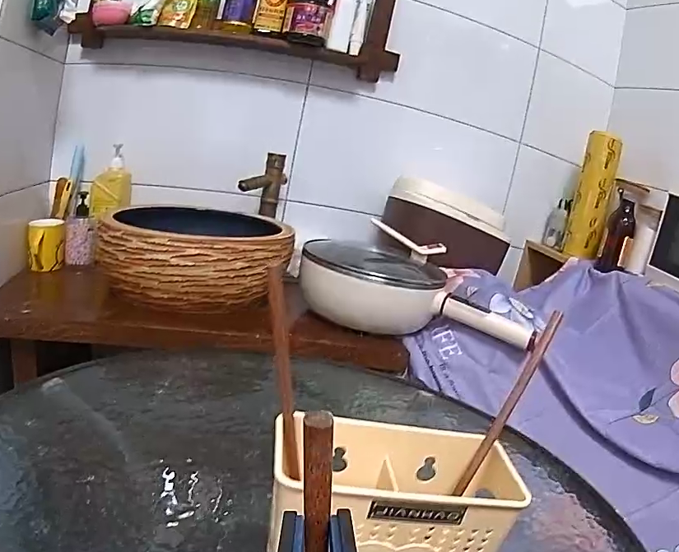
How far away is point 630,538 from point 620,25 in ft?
4.919

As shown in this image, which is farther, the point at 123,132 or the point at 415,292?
the point at 123,132

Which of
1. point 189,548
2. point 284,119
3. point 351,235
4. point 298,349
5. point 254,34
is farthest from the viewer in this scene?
point 351,235

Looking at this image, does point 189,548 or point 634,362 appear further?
point 634,362

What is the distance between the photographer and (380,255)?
100.2 centimetres

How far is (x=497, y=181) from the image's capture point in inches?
53.30

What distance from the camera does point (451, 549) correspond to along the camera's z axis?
0.247 metres

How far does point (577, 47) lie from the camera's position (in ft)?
4.215

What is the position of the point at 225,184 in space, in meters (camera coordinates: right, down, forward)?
(-0.273, -0.230, 1.201)

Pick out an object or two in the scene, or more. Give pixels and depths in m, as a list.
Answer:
- bench (33,517): 0.334 m
- caddy (428,541): 0.242 m

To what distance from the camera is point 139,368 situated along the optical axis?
2.079 feet

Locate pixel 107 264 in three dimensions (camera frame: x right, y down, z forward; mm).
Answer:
(-412, -36, 842)

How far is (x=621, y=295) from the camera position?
1.009m

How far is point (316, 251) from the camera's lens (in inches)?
37.10

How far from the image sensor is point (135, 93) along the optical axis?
1.094m

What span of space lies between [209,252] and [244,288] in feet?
0.331

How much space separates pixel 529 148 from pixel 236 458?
1.213 m

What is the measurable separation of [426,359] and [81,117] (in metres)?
0.968
